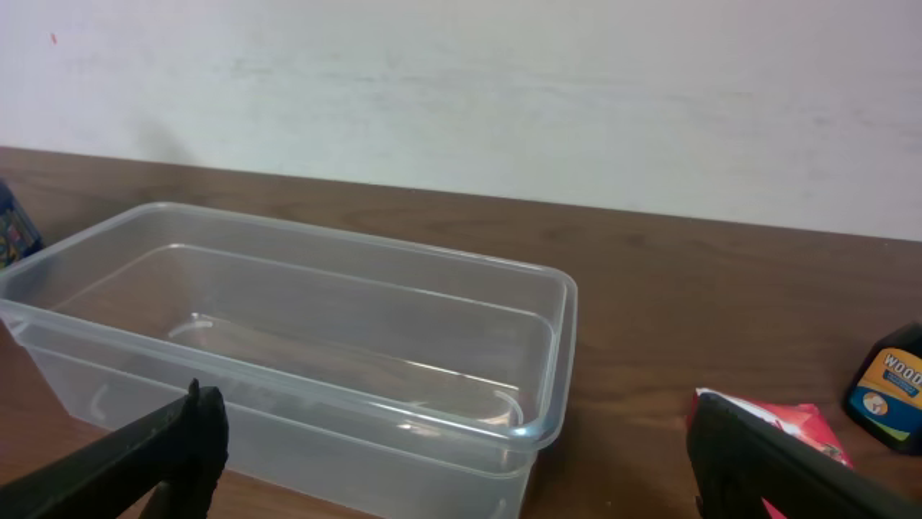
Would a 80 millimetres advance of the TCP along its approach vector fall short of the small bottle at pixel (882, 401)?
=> yes
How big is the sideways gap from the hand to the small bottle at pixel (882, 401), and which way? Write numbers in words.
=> two hundred sixty-nine millimetres to the right
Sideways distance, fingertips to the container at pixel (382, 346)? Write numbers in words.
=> fifty-seven millimetres to the left
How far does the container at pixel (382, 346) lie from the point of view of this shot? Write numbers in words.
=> three hundred forty-seven millimetres
